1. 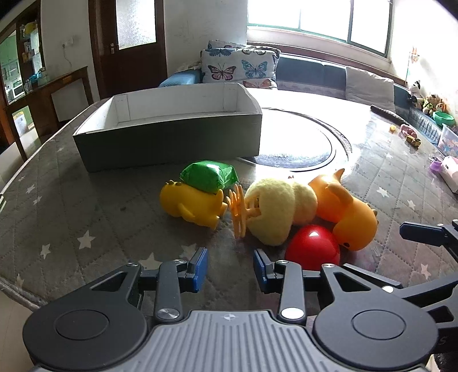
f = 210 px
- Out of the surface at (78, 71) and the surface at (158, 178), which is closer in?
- The surface at (158, 178).
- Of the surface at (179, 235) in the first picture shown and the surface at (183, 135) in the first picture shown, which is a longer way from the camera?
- The surface at (183, 135) in the first picture shown.
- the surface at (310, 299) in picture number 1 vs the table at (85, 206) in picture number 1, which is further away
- The table at (85, 206) in picture number 1.
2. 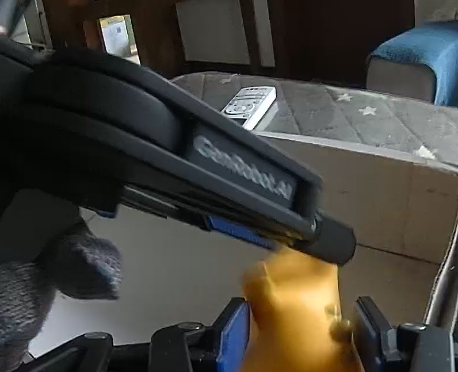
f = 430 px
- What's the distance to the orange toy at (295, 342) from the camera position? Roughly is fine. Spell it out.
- Thirteen centimetres.
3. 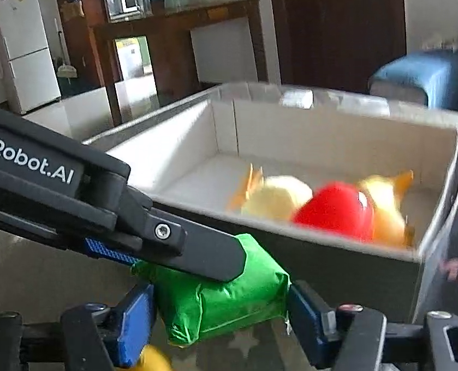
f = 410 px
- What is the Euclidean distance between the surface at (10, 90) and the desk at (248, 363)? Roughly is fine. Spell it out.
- Four hundred thirty-two centimetres.
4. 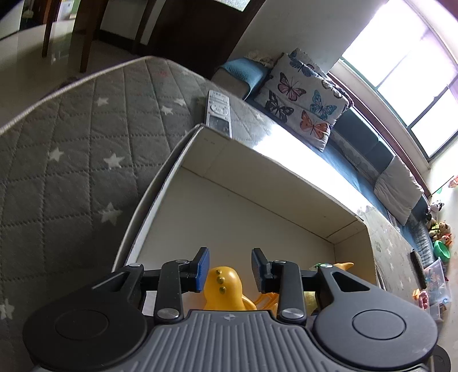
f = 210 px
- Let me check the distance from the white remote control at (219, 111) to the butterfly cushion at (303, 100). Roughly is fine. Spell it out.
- One hundred twenty-one centimetres.
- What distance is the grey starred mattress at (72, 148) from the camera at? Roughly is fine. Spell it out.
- Nineteen centimetres.
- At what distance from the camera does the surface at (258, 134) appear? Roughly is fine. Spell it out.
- Forty centimetres.
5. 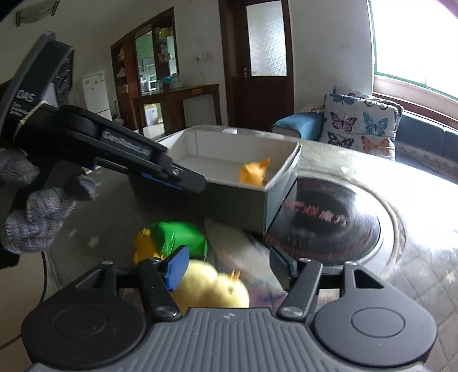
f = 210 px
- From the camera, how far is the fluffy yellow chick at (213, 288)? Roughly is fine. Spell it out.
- Sixteen centimetres.
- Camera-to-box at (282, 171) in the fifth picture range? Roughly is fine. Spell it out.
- Twenty-eight centimetres.
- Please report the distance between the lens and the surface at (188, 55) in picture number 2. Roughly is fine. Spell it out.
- Two hundred ninety-four centimetres.
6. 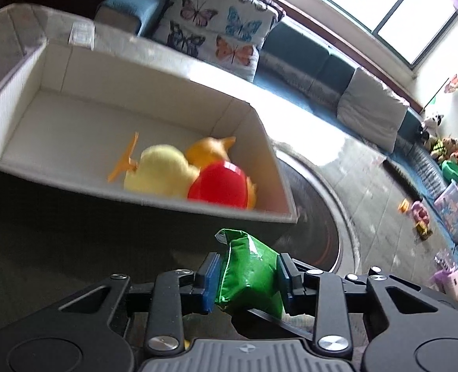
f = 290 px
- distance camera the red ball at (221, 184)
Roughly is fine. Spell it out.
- Twenty-five centimetres.
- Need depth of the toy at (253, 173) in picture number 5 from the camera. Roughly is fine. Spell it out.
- Thirty-two centimetres.
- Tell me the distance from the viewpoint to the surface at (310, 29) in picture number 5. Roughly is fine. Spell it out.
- One hundred forty centimetres.
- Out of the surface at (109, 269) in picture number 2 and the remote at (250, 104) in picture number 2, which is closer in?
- The surface at (109, 269) in picture number 2.
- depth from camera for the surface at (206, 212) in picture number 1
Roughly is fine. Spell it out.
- Twenty centimetres.
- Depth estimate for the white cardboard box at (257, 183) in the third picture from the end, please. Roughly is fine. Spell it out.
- Twenty-five centimetres.
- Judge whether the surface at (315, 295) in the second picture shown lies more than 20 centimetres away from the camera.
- Nope.
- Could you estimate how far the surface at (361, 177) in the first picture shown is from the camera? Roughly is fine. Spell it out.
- Twenty-nine centimetres.
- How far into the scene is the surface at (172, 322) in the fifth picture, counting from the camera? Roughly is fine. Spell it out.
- Five centimetres.
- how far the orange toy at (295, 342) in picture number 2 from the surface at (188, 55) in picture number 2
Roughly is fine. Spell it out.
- Two hundred ninety-nine centimetres.
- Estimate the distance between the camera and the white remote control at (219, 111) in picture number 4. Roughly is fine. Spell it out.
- Thirty-five centimetres.
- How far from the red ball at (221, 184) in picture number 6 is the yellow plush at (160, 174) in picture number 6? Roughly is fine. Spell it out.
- Five centimetres.
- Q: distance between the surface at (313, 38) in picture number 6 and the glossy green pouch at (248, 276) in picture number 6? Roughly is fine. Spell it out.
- One hundred ninety-nine centimetres.
